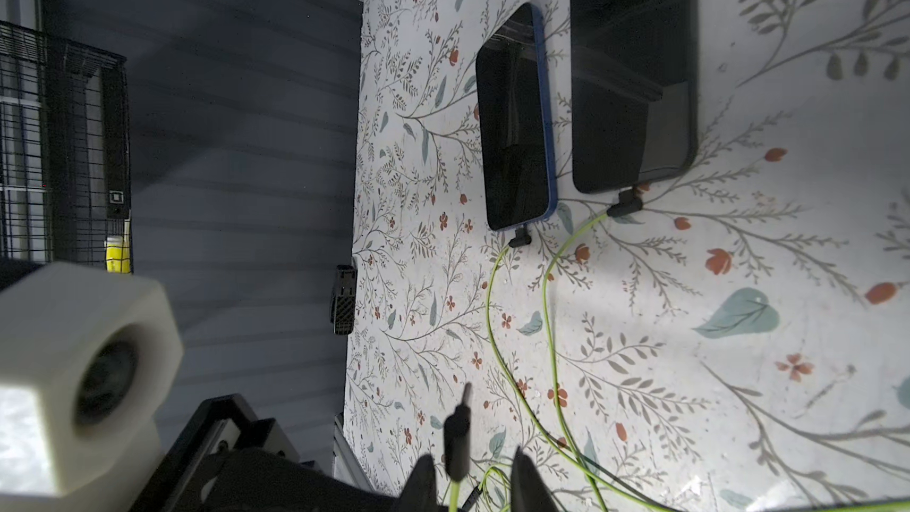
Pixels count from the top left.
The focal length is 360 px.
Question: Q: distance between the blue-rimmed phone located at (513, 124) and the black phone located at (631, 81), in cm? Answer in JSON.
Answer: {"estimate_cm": 9.3}

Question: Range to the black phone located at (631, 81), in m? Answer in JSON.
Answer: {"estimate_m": 0.197}

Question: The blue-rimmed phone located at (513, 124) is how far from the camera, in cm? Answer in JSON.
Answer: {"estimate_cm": 27.0}

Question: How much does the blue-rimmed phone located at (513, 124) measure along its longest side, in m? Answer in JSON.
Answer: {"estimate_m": 0.148}

